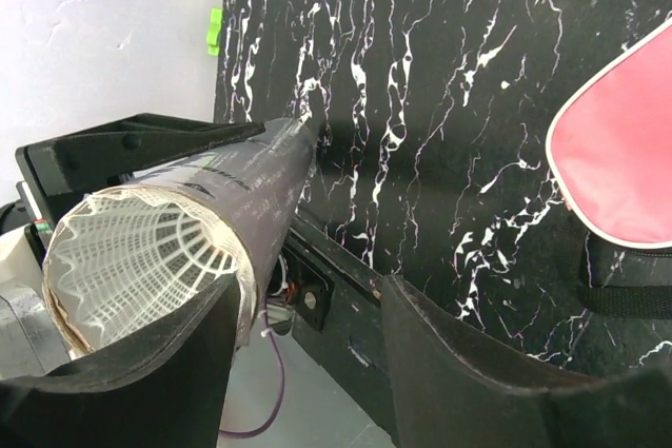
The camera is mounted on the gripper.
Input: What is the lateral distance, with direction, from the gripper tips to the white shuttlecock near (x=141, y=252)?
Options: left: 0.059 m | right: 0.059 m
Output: left: 0.059 m
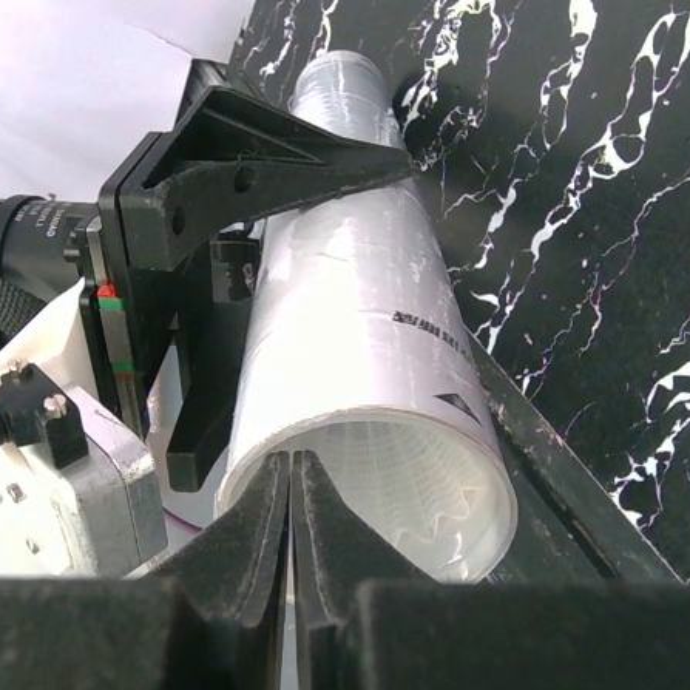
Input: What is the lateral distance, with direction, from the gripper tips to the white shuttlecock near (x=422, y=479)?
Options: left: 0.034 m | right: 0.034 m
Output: right: 0.034 m
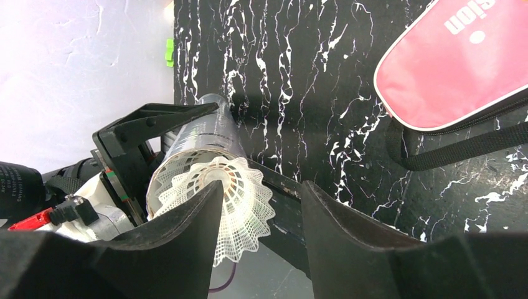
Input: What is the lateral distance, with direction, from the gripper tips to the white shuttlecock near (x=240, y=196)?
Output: left: 0.014 m
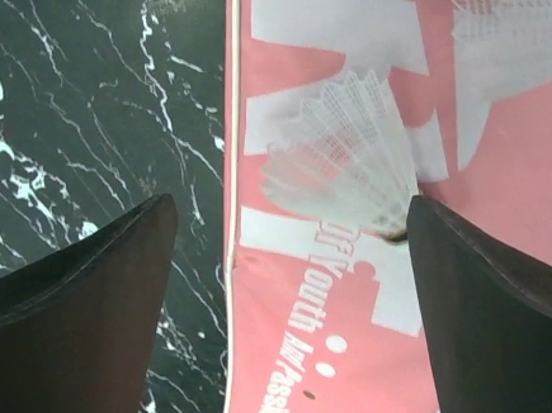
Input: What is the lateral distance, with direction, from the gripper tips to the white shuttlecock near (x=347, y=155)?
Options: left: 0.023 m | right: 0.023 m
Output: right: 0.023 m
